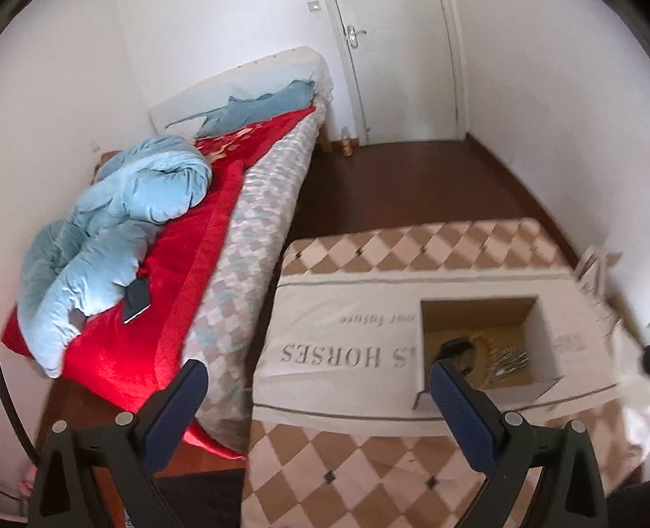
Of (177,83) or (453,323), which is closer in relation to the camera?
(453,323)

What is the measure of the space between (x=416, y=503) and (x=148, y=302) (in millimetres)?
544

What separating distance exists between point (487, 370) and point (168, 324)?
0.494 m

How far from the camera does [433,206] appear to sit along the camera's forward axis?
1.344 metres

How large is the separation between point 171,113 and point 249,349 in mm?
2375

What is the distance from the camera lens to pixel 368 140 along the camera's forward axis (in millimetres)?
2093

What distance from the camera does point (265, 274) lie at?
0.562m

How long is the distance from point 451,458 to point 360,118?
223.5 cm

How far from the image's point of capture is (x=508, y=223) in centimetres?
48.2

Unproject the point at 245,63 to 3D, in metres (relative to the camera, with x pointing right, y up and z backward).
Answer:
(-0.605, 1.606, -1.627)

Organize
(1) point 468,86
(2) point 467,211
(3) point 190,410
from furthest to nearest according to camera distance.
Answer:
(1) point 468,86
(2) point 467,211
(3) point 190,410

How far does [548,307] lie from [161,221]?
93.1cm

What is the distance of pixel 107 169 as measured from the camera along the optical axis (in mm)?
869

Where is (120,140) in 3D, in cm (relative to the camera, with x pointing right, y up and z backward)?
(-165.9, 105.6, -156.2)

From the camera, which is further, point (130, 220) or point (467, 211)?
point (467, 211)

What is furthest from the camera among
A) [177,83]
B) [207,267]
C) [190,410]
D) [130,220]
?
[177,83]

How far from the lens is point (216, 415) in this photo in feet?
1.191

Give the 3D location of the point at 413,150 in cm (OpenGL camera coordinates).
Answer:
(69.4, 89.4, -190.5)

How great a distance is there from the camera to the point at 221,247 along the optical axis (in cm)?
56.8

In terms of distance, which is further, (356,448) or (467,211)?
(467,211)

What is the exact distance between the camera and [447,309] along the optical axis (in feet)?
1.043

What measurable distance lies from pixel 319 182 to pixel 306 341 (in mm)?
1539

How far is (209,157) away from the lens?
1.227m
